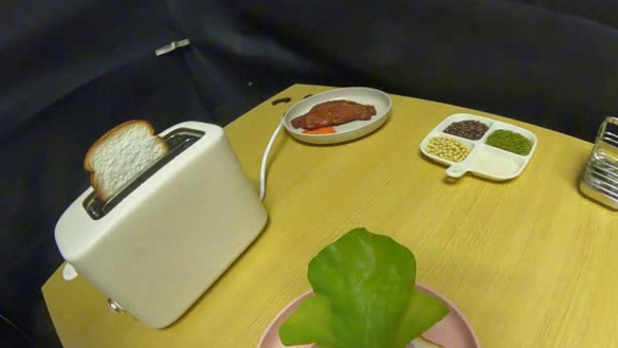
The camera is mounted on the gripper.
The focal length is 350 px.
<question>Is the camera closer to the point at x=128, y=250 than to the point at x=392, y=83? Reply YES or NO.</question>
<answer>YES.</answer>
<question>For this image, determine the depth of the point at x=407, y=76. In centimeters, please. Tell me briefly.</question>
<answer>That's 69.9 cm.</answer>
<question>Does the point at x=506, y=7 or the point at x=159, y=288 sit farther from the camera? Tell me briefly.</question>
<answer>The point at x=506, y=7.</answer>
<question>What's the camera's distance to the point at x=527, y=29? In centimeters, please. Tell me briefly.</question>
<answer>46.1 cm or so.</answer>
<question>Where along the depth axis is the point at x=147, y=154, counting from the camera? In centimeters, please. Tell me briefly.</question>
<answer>It's about 34.7 cm away.</answer>
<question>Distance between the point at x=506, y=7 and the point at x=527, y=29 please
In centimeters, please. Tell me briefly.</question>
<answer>Around 5.6 cm, point to point.</answer>
